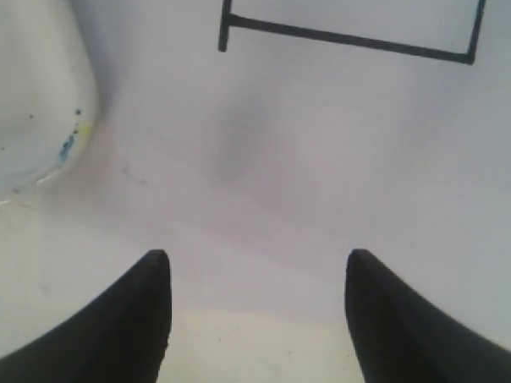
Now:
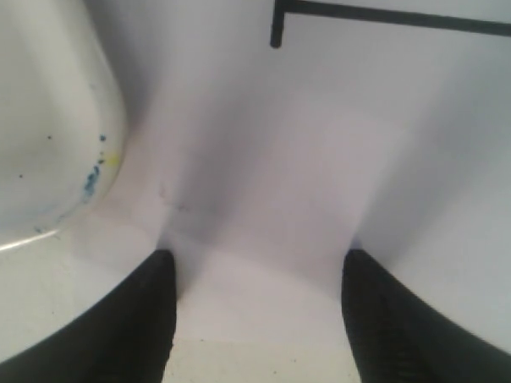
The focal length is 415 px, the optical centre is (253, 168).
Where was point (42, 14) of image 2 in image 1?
[38, 13]
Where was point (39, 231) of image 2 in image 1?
[17, 191]
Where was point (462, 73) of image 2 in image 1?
[364, 79]
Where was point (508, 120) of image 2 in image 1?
[400, 116]
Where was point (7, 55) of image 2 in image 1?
[3, 45]
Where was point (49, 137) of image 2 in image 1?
[31, 116]
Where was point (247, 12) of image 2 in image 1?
[201, 24]
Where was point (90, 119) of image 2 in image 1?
[69, 98]
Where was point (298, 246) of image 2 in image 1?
[239, 218]
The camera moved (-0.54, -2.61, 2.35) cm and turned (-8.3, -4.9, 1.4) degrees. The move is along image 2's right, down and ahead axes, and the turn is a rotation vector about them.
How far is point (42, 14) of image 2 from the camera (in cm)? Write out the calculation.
Same point in image 1: (38, 13)
Lens distortion: small
Without the rotation = (38, 13) rotated by (8.3, 4.9, -1.4) degrees = (64, -47)
Parallax in y = -47 - 14 = -61 px
Pixels from centre = -47 - 168 = -215 px
Depth = (focal length * move down - pixels from centre * move ahead) / parallax = (415 * (-2.61) - (-215) * 2.35) / (-61) = (-1083.15 - (-505.25)) / (-61) = -577.9 / (-61) = 9.5 cm
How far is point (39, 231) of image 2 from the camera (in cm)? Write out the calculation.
Same point in image 1: (17, 191)
Lens distortion: small
Without the rotation = (17, 191) rotated by (8.3, 4.9, -1.4) degrees = (61, 136)
Parallax in y = 136 - 231 = -95 px
Pixels from centre = 136 - 168 = -32 px
Depth = (focal length * move down - pixels from centre * move ahead) / parallax = (415 * (-2.61) - (-32) * 2.35) / (-95) = (-1083.15 - (-75.2)) / (-95) = -1007.95 / (-95) = 10.6 cm
